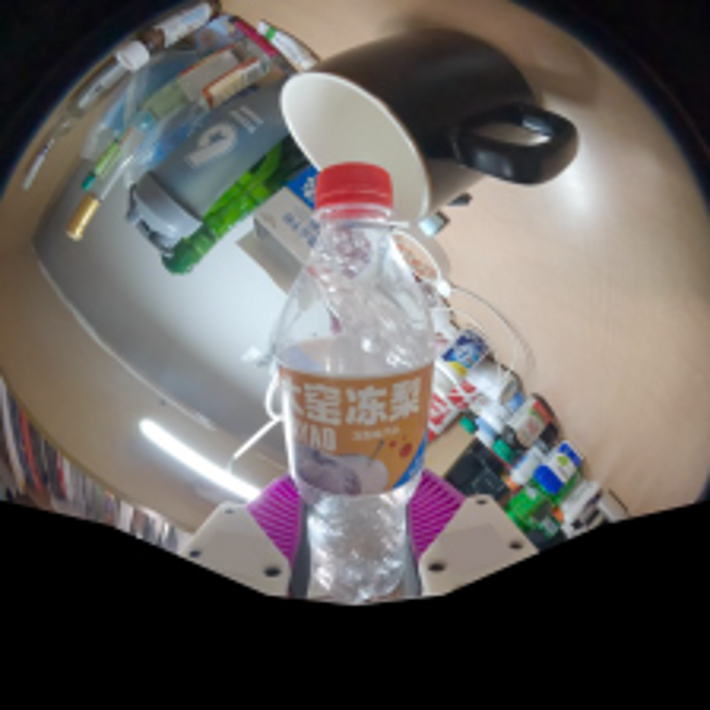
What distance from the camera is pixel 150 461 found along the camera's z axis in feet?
0.890

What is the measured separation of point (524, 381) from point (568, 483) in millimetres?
272

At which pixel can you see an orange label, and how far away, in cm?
[356,426], 8.2 cm

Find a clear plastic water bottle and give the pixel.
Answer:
(359, 381)

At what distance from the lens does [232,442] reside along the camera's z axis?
613 millimetres

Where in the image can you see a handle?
[492, 122]

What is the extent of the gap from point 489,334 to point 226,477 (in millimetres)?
454

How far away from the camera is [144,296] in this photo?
445mm

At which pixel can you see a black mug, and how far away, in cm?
(343, 122), 8.5 cm

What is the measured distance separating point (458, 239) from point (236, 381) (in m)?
0.536

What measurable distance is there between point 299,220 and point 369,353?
0.899 feet

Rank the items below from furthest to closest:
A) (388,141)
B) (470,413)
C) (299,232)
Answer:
(470,413), (299,232), (388,141)

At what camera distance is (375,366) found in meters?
0.078

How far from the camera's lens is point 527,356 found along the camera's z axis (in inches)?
12.72

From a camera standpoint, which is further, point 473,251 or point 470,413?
point 470,413

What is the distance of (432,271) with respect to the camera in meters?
0.363

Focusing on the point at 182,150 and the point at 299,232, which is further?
the point at 299,232

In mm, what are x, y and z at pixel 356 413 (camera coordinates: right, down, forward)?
(0, 18, 81)

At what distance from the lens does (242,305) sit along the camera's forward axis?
538 mm

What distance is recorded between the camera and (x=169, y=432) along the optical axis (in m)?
0.439

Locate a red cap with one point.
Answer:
(359, 191)

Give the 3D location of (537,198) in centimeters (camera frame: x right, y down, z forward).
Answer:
(12.2, -10.5, 13.4)
